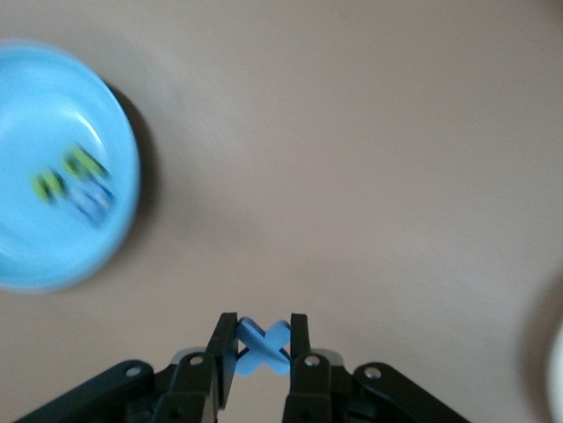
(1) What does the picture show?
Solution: A black gripper holds a small piece over a plain pale surface, with a round dish holding a few small pieces off to the left and the edge of a white object at the right.
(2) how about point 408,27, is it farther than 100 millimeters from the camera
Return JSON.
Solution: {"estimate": true}
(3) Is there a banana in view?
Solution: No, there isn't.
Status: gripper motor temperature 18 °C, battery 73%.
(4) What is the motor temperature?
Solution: The gripper motor temperature is 18 °C.
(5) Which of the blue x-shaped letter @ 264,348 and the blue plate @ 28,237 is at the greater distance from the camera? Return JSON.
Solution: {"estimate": "blue plate"}
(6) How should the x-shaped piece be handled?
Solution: Keep a steady, gentle grip on it so it doesn't twist or slip out.
